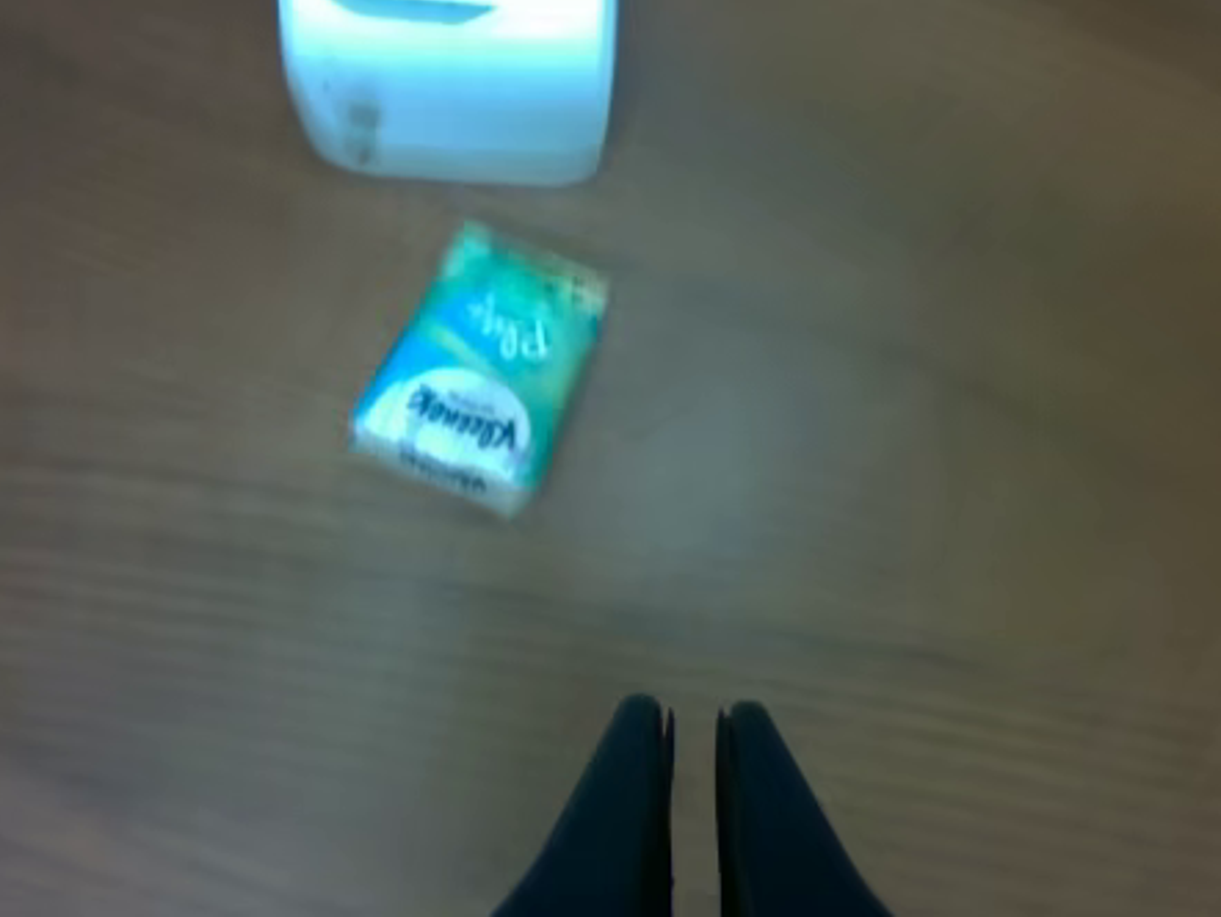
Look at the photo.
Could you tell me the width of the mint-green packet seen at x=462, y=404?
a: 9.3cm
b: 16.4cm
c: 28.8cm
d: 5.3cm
d
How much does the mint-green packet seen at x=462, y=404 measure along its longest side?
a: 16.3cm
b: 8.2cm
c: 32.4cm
b
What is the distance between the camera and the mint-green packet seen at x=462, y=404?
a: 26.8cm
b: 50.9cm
a
